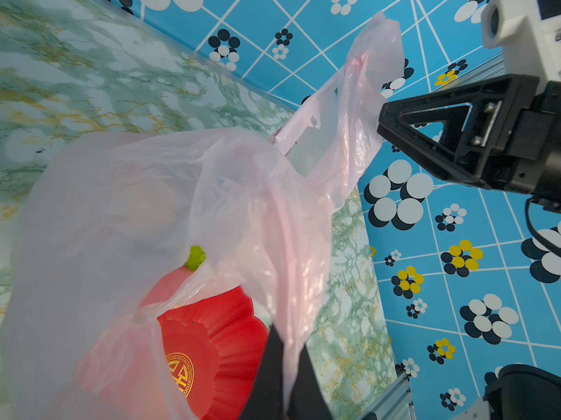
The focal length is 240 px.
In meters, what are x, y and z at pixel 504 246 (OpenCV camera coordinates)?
(0.574, 0.088, 0.610)

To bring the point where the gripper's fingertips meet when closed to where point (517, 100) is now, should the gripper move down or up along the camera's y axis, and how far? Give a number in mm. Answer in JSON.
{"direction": "up", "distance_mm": 111}

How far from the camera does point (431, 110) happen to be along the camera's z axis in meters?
0.188

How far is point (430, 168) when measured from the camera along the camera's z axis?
0.598 ft

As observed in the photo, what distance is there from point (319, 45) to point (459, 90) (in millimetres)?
464

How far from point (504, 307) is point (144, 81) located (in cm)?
92.4

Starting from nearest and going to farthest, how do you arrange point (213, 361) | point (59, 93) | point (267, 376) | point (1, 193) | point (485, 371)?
1. point (267, 376)
2. point (1, 193)
3. point (59, 93)
4. point (213, 361)
5. point (485, 371)

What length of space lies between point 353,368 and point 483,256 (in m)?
0.441

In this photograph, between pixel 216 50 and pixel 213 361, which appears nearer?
pixel 213 361

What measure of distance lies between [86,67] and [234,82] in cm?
28.1

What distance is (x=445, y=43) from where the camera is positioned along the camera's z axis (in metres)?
0.559

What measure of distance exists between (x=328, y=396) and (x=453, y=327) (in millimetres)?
421

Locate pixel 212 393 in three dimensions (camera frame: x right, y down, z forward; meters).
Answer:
(-0.097, 0.244, 0.348)

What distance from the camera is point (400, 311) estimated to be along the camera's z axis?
0.768 metres

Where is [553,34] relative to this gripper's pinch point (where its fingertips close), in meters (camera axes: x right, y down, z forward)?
(0.189, -0.159, 0.058)

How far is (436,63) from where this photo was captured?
61.4 centimetres

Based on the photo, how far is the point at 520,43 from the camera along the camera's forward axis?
0.167 m

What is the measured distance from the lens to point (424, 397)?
2.318 ft

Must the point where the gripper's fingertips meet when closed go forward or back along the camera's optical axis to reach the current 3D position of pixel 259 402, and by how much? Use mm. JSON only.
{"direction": "back", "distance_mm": 34}

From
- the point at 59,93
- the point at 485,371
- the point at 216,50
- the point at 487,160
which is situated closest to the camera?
the point at 487,160

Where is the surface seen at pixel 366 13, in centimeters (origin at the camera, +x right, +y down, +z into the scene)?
(17.8, -38.6, 47.2)

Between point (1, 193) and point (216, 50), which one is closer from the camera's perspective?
point (1, 193)

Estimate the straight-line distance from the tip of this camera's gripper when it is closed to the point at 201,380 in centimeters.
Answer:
32.8

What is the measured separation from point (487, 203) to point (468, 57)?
0.371m

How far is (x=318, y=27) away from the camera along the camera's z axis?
490mm

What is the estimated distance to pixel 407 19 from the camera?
494 mm

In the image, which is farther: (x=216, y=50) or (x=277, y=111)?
(x=277, y=111)
